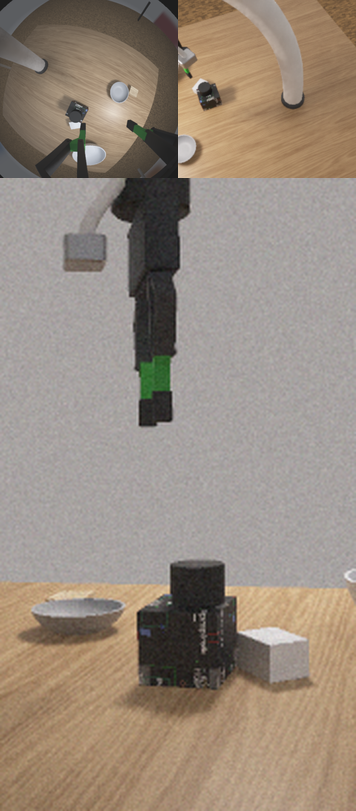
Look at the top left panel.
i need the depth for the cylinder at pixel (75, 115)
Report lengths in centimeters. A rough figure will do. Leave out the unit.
24
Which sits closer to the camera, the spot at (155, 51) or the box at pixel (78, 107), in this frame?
box at pixel (78, 107)
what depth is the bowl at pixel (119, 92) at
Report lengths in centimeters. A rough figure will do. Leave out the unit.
34
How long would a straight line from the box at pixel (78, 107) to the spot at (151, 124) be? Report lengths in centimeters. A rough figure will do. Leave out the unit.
201
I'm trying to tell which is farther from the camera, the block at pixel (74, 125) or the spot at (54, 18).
spot at (54, 18)
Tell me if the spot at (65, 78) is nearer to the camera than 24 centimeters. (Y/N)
N.
